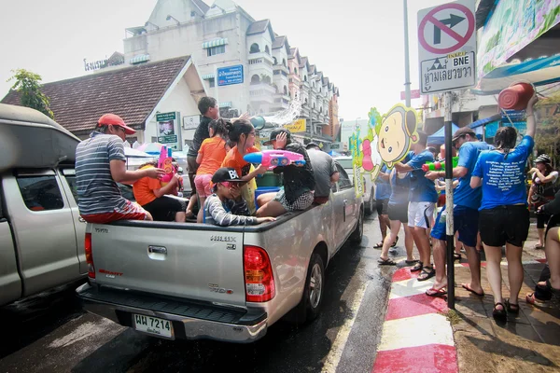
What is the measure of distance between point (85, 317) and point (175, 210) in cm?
161

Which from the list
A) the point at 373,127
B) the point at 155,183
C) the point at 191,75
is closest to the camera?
the point at 155,183

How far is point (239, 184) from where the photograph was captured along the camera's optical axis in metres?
3.14

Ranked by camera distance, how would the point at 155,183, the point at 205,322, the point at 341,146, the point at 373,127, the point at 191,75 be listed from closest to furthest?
the point at 205,322
the point at 155,183
the point at 373,127
the point at 191,75
the point at 341,146

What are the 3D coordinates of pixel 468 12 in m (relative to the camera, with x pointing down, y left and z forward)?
(-1.75, -1.89, 3.20)

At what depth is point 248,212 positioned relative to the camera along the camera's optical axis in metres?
3.35

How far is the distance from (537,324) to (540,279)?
0.81 m

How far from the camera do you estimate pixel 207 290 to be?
244cm

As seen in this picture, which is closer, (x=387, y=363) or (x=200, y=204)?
(x=387, y=363)

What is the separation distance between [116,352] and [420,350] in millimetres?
2787

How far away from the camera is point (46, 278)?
11.6ft

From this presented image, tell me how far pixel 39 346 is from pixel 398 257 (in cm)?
509

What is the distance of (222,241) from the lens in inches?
92.9

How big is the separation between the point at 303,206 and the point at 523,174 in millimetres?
2156

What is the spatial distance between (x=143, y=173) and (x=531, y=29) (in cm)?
536

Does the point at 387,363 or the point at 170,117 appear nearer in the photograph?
the point at 387,363

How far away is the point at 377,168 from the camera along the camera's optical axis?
181 inches

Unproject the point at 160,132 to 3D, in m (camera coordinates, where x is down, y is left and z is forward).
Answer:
(-2.01, 4.50, 11.98)

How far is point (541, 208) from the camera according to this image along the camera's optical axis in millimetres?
3512

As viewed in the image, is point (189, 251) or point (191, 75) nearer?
point (189, 251)

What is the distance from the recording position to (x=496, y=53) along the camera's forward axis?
5730 mm

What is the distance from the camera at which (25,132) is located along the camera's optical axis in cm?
364

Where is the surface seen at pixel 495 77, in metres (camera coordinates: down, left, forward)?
(-1.95, -3.86, 5.73)
